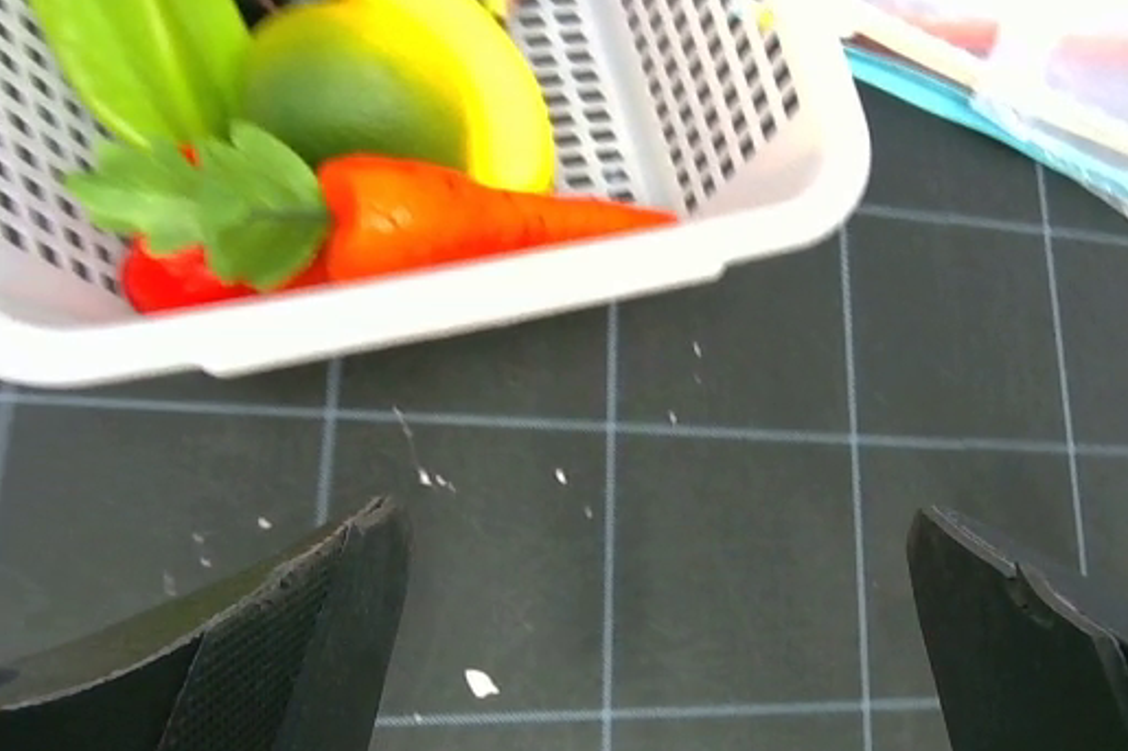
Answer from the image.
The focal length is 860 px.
The photo shows the white slotted basket at [704, 114], relative to the orange carrot at [401, 213], on the right.
To reach the green-yellow round fruit at [342, 79], the white slotted basket at [704, 114] would have to move horizontally in the image, toward the left.
